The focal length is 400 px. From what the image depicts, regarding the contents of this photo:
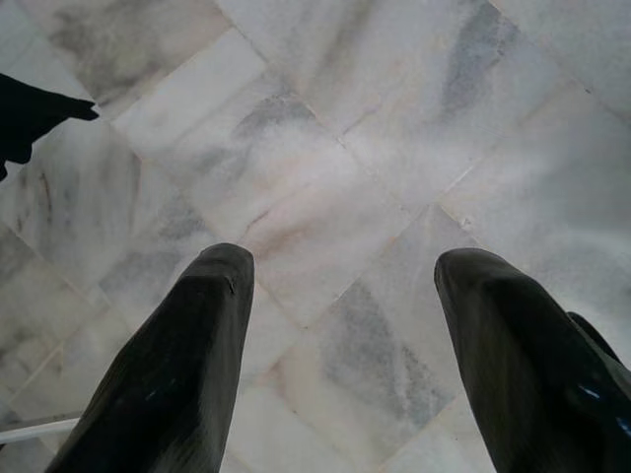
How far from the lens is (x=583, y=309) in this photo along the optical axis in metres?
0.610

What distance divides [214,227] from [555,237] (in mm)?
576

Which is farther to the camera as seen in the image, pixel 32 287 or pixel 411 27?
pixel 32 287

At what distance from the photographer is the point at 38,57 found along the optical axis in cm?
86.7

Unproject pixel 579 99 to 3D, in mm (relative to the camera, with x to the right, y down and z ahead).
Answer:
(399, -211, 620)

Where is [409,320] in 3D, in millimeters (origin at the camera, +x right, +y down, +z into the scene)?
(148, 141, 668)

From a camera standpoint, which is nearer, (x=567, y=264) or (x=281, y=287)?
(x=567, y=264)

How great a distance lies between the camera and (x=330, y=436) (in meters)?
0.695

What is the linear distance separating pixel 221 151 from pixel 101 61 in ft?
1.145

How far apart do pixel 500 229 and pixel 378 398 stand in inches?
13.53

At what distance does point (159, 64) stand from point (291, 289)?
1.705 feet

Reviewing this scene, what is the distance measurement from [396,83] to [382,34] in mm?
90

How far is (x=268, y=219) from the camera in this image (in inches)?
28.55

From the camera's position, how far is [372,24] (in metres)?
0.693

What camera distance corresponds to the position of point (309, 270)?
707 mm

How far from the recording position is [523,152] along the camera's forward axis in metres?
0.634

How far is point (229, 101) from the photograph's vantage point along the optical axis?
2.465 ft

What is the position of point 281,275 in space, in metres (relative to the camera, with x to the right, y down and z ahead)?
(-0.069, 0.071, 0.718)

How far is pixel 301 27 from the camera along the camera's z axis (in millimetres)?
721

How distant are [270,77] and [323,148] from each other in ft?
0.554

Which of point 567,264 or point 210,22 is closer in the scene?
point 567,264
